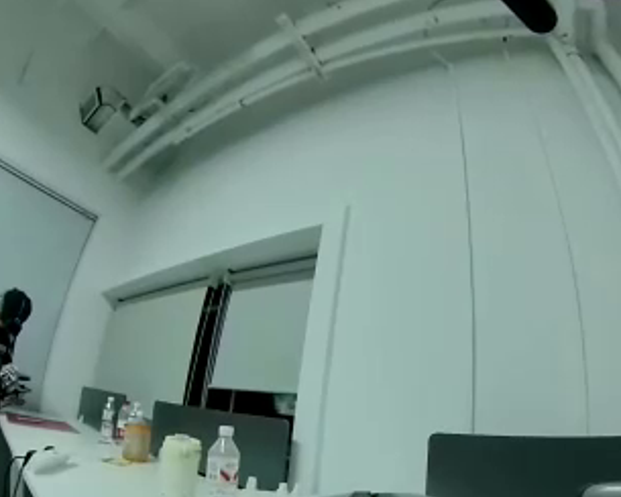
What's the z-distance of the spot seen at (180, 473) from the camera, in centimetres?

53.6 centimetres

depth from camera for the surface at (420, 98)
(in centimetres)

143.9 centimetres

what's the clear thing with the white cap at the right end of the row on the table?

It's a clear plastic bottle with a label on it.

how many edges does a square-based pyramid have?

8 edges

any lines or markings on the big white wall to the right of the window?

Yes, thin dark lines run roughly vertically down it, like panel seams.

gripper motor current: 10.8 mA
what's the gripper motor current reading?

The gripper motor current is 10.8 mA.

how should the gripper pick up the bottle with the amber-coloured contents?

Grip it gently around the middle of the body and keep it upright so it doesn't squash or tip.

